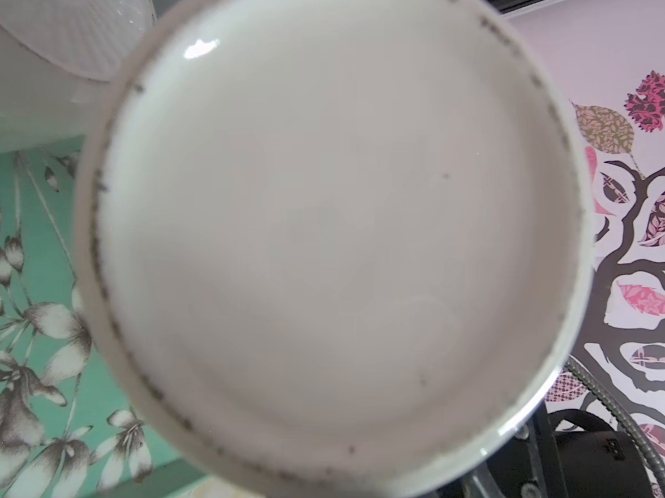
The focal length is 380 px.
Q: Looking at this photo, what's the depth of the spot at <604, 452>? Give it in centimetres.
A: 22.1
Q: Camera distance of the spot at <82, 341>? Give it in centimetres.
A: 20.6
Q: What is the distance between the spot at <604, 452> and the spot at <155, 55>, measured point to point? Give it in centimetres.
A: 28.2
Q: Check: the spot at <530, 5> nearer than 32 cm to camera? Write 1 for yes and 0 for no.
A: 0
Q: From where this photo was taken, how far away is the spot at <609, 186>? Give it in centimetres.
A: 57.8
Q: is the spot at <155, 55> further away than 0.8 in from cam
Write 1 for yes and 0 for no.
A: 1
